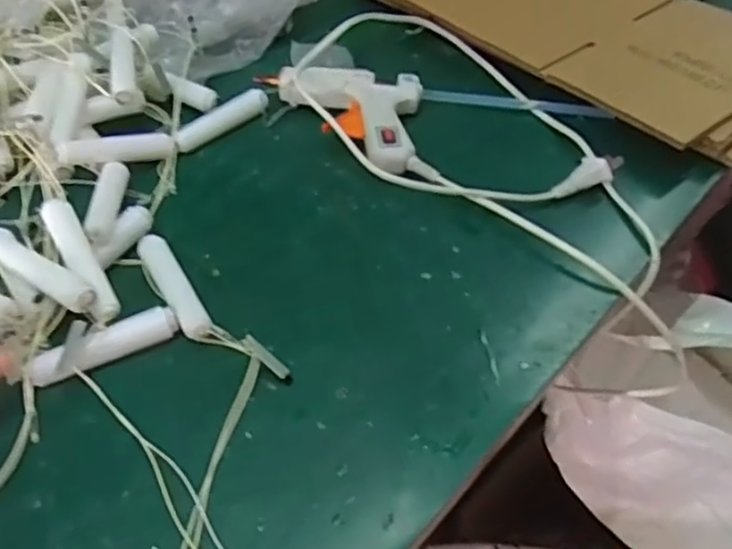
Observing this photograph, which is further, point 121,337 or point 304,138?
point 304,138

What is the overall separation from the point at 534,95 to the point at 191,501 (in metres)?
0.438

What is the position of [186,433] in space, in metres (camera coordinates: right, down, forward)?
(-0.100, 0.088, 0.373)

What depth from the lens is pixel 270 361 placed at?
1.313ft

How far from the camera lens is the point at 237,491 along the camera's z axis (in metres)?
0.356

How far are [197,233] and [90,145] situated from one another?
111mm

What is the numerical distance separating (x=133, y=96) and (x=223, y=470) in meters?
0.313

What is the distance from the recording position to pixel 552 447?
2.129 ft

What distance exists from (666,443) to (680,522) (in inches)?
4.69

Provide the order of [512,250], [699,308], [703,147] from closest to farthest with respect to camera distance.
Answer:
[512,250]
[703,147]
[699,308]

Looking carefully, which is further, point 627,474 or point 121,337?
point 627,474

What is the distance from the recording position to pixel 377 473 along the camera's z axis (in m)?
0.365

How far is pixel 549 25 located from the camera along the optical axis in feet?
2.173

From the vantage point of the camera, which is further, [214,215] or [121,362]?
[214,215]

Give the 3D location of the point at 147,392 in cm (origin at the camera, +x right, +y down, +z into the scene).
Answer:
(-12.6, 6.8, 38.6)

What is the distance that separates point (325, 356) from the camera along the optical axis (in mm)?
414

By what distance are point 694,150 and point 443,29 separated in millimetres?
255

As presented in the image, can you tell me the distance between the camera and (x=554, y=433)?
637 millimetres

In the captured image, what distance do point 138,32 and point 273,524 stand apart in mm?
450

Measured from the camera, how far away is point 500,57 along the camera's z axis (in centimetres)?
61.9

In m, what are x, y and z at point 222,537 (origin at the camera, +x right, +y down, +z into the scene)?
(-0.072, 0.132, 0.338)

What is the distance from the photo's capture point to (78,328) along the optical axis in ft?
1.284

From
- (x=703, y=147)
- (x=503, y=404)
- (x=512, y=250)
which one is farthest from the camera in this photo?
(x=703, y=147)
